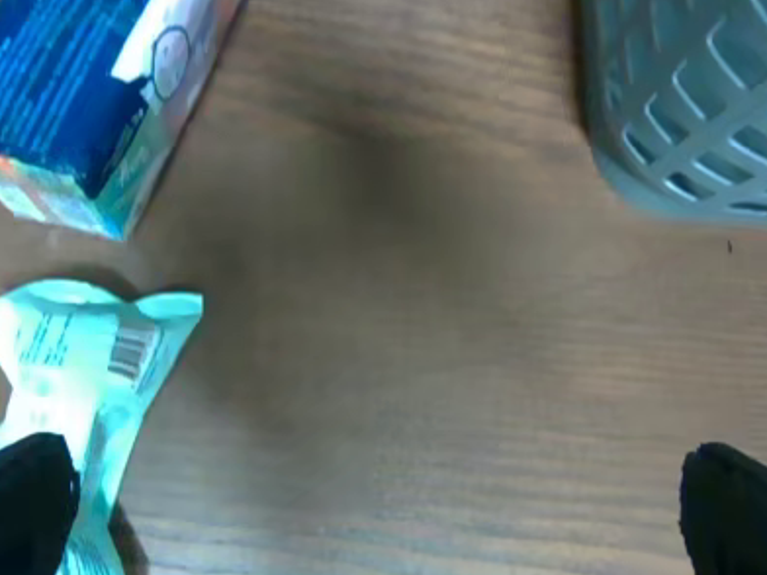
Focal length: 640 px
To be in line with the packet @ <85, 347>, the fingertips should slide 100 mm left.
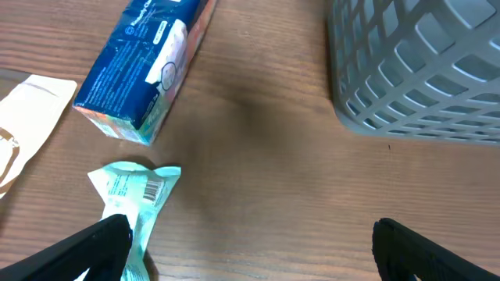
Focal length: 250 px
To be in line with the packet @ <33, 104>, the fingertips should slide 216 mm left.
